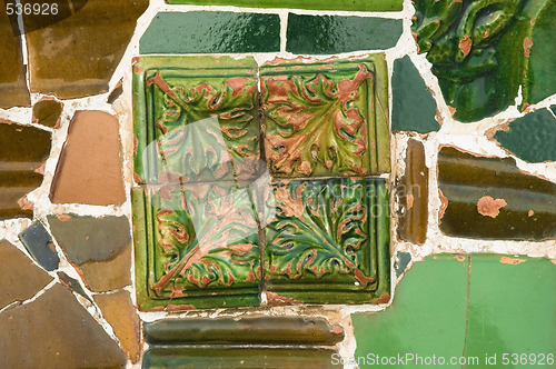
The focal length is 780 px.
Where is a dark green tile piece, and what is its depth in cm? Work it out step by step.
Pixel: (245, 331)
Opposite edges: (145, 331), (343, 331)
Size in pixels = 343 − 145 = 198 px
Real size ≈ 15.8 cm
Distance from the camera = focal length × real size / size in pixels = 780 × 15.8 / 198 = 62.2 cm
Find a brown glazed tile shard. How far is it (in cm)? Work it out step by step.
Pixel: (414, 196)
Opposite edges: (413, 242), (415, 140)
Size in pixels = √((415 − 413)² + (242 − 140)²) = 102 px
Real size ≈ 8.0 cm
Distance from the camera = focal length × real size / size in pixels = 780 × 8.0 / 102 = 61.2 cm
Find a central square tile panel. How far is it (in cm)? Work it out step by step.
Pixel: (259, 181)
Opposite edges: (135, 179), (384, 183)
Size in pixels = √((384 − 135)² + (183 − 179)²) = 249 px
Real size ≈ 19.1 cm
Distance from the camera = focal length × real size / size in pixels = 780 × 19.1 / 249 = 59.8 cm
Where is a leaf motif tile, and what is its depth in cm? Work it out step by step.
Pixel: (199, 246)
Opposite edges: (188, 186), (210, 306)
Size in pixels = √((210 − 188)² + (306 − 186)²) = 122 px
Real size ≈ 9.5 cm
Distance from the camera = focal length × real size / size in pixels = 780 × 9.5 / 122 = 60.7 cm
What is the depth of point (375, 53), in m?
0.594
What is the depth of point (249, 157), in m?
0.597
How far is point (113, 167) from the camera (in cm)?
61.0
